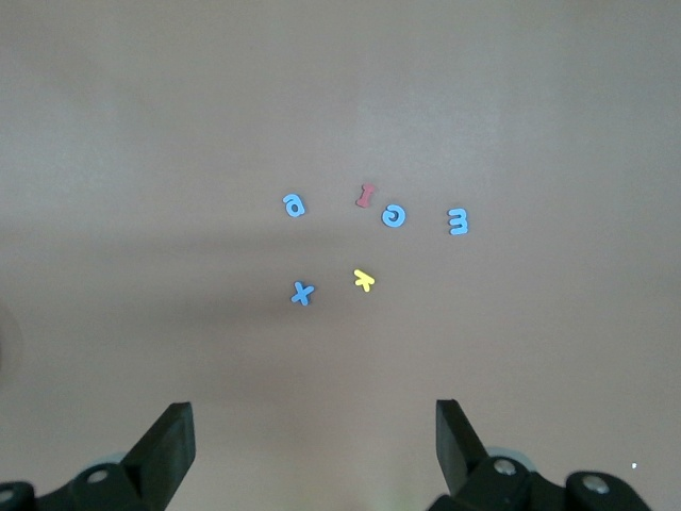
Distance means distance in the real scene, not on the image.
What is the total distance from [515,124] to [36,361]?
818 mm

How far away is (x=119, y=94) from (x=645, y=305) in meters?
0.826

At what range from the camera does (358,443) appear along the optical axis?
0.663 metres

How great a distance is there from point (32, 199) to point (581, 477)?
2.439ft

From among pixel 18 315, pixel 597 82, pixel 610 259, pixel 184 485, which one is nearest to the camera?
pixel 597 82

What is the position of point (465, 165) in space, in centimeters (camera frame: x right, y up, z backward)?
(17.4, 13.0, -58.2)

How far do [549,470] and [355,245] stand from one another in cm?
48.4

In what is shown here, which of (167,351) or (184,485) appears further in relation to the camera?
(184,485)

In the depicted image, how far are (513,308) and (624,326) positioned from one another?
171 mm

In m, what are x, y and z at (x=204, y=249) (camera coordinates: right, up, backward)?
(-0.206, 0.011, -0.615)

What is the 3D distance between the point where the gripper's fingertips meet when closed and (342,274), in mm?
452

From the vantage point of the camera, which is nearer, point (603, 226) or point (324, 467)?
point (603, 226)

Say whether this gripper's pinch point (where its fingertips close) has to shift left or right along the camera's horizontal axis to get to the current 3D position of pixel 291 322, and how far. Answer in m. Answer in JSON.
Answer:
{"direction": "left", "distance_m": 0.068}

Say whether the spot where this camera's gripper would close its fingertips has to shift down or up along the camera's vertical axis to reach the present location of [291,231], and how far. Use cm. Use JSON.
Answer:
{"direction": "up", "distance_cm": 9.7}

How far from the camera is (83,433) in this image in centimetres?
67.6

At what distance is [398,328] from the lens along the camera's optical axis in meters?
0.626

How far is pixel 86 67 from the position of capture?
0.574 meters

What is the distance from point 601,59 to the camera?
1.810 feet

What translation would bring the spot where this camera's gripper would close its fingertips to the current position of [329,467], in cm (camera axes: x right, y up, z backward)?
(-1.1, -28.6, -50.9)

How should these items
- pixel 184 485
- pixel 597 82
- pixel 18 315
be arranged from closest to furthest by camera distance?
pixel 597 82, pixel 18 315, pixel 184 485

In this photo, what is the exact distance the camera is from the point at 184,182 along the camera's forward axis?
59.8 cm

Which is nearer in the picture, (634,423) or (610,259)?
(610,259)

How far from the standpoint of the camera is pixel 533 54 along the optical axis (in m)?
0.553

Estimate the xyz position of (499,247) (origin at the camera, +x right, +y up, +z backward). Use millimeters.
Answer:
(229, 14, -600)

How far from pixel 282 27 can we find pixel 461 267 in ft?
1.379

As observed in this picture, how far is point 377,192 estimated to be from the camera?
0.592m

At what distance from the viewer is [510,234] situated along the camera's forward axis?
0.597 metres
